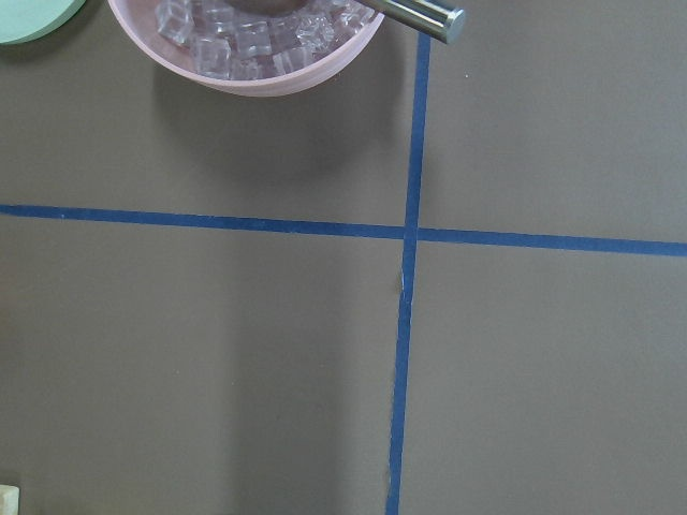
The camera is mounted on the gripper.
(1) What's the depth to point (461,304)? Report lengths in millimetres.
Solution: approx. 384 millimetres
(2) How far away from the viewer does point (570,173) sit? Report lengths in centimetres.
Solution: approx. 38.0 centimetres
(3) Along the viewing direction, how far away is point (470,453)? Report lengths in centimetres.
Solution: approx. 37.9 centimetres
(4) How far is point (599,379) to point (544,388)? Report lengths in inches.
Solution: approx. 1.6 inches
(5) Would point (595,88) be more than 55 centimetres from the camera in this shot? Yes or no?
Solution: no
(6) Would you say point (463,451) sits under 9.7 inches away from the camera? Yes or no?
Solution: no
